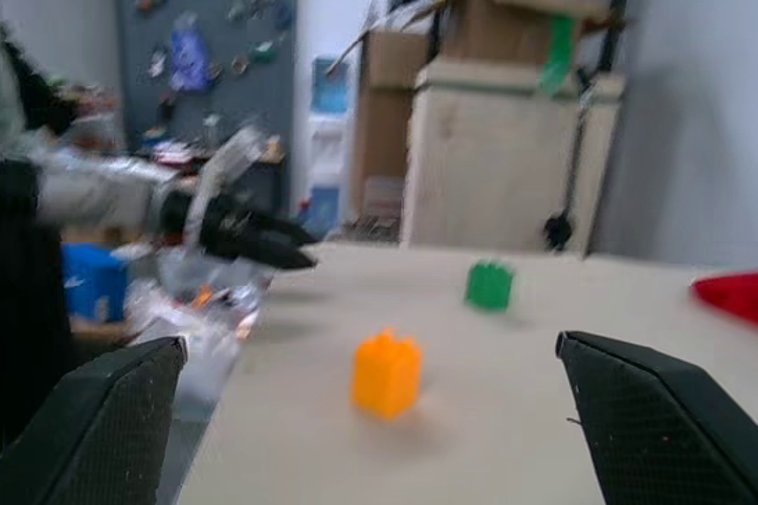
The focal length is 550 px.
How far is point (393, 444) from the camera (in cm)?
31.4
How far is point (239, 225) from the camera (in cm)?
48.0
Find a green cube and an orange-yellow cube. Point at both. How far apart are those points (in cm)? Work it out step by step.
Green cube: at (489, 285), depth ≈ 54.0 cm
Orange-yellow cube: at (386, 372), depth ≈ 32.5 cm
Offset across the image ≈ 13.0 cm
Depth offset = 54.0 - 32.5 = 21.5 cm
Total distance = √(offset across the image² + depth offset²) = √(13.0² + 21.5²) = 25.1 cm
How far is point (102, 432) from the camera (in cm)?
6.7
